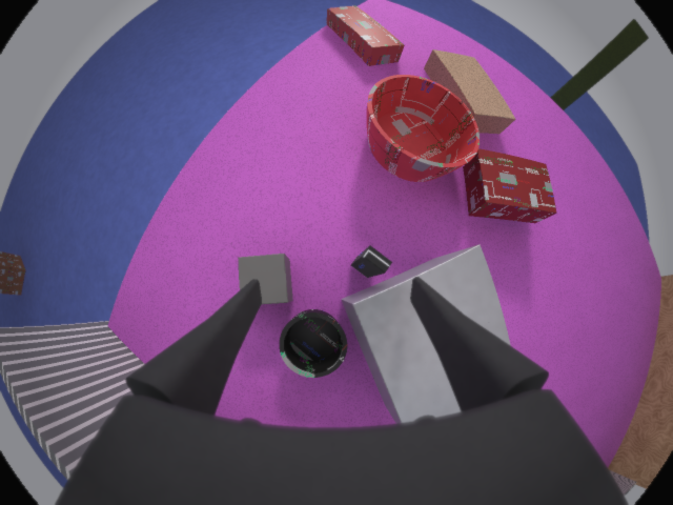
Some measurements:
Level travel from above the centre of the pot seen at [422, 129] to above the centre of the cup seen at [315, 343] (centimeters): 23.1
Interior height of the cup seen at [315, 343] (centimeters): 3.6
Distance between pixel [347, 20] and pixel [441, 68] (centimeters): 15.9
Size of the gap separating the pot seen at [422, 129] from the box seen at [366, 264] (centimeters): 8.7
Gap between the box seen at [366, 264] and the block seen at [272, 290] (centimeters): 5.5
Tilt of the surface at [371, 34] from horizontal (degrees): 0
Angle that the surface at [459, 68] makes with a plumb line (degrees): 90
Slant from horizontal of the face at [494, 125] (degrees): 90
